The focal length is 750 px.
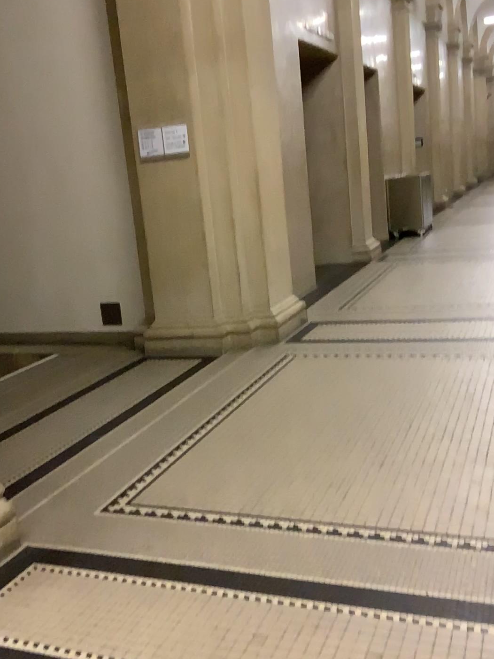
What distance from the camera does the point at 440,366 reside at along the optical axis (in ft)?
16.4

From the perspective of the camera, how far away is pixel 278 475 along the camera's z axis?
3502 mm

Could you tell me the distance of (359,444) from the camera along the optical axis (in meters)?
3.81

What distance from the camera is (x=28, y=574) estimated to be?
9.34 feet

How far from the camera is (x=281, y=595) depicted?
8.37 feet

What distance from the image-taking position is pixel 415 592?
2517 millimetres

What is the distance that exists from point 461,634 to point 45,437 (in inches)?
108

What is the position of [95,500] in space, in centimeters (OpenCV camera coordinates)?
(-69, 78, 342)

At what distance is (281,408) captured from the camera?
14.5 feet

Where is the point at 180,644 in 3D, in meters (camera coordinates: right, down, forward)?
(-0.21, 0.96, 2.30)

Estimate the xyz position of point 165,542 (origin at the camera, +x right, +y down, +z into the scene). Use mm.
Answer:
(-323, 845, 2980)

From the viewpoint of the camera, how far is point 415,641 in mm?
2260

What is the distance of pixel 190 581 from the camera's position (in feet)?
8.84
